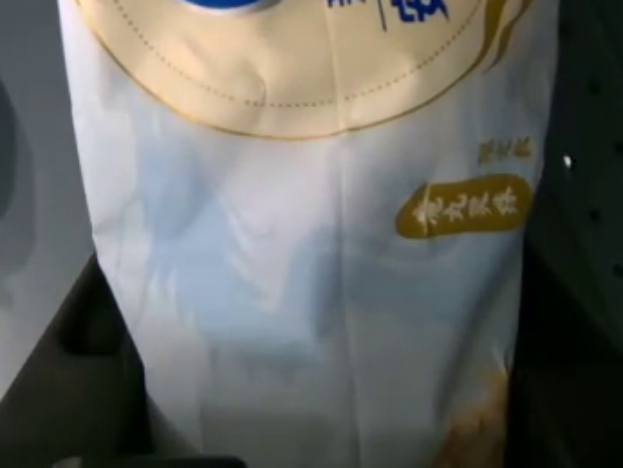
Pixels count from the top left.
Prompt: From where this photo was taken, how far away is the spot at (4, 4)?
Response: About 19.2cm.

Prompt: Could you estimate how far the spot at (65, 219) is from the camera?
Response: About 19.2cm.

Prompt: From the camera, how far is the spot at (20, 154)?
Response: About 18.8cm.

Prompt: Looking from the camera, how much further away is the spot at (573, 69) than the spot at (58, 192)?
Response: About 4.5cm.

Prompt: how far is it the spot at (4, 4) to the spot at (22, 327)
Response: About 10.9cm.

Prompt: Can you tell me which is farther away, the spot at (614, 286) or the spot at (22, 327)?
Response: The spot at (614, 286).

Prompt: The spot at (65, 219) to the spot at (614, 286), how far?
Response: About 22.2cm.

